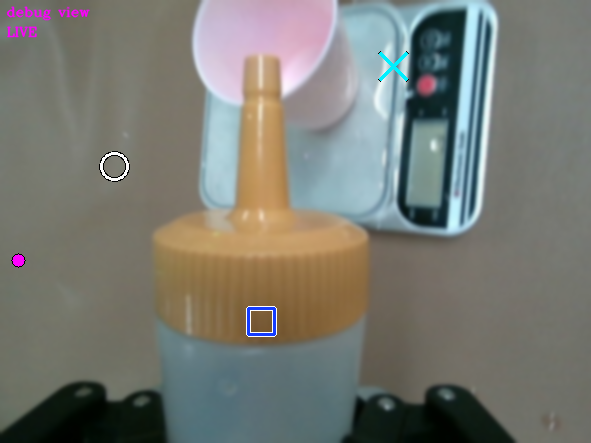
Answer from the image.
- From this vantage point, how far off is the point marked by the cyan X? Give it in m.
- about 0.247m
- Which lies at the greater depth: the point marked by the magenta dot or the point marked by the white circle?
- the point marked by the magenta dot
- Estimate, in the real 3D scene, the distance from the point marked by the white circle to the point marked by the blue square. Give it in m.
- about 0.367m
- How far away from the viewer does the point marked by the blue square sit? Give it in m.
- about 0.070m
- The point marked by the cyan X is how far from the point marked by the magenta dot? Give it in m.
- about 0.448m
